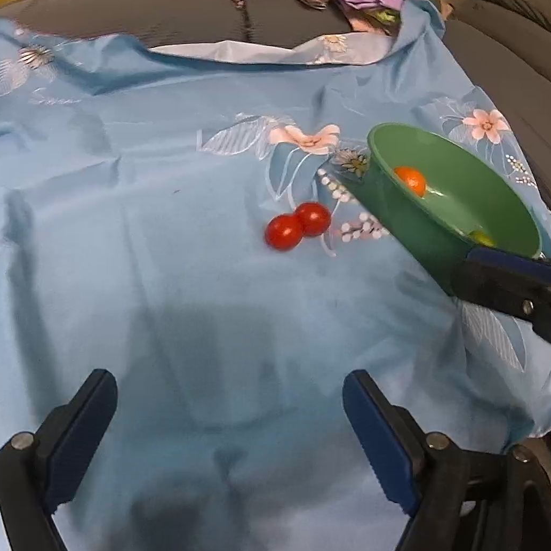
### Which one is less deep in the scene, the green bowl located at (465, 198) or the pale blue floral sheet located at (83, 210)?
The pale blue floral sheet

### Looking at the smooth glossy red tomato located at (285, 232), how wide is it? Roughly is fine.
3 centimetres

